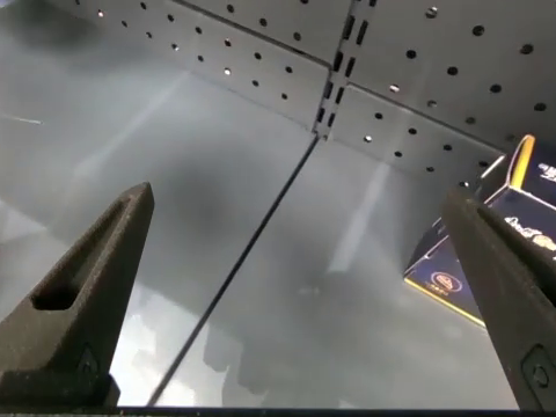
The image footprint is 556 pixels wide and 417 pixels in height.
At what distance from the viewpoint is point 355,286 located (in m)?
0.234

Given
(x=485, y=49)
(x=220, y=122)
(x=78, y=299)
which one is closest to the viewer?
(x=78, y=299)

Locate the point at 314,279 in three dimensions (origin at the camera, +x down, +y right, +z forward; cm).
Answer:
(4.4, 2.2, 23.3)

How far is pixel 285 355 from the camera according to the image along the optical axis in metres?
0.212

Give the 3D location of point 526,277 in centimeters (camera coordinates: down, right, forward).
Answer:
(1.5, 5.5, 8.4)

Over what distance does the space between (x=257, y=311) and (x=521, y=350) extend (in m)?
0.156

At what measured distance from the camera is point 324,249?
243 mm

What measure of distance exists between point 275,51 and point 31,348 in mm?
237

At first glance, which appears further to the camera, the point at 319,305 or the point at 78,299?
the point at 319,305

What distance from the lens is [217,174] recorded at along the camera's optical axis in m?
0.264

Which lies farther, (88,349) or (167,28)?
(167,28)

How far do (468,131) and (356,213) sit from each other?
85 millimetres

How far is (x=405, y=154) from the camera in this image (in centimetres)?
26.7

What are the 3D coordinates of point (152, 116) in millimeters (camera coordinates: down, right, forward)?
(-70, -96, 286)

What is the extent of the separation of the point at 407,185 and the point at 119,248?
22.4 cm

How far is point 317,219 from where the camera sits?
0.253 metres

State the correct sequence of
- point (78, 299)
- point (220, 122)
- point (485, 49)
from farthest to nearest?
1. point (220, 122)
2. point (485, 49)
3. point (78, 299)

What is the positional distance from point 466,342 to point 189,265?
17.3 centimetres

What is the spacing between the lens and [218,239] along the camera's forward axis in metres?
0.241

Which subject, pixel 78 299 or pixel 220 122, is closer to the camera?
pixel 78 299

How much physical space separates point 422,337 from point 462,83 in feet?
0.484

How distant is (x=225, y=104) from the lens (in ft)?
0.972

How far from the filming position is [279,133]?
0.286 metres
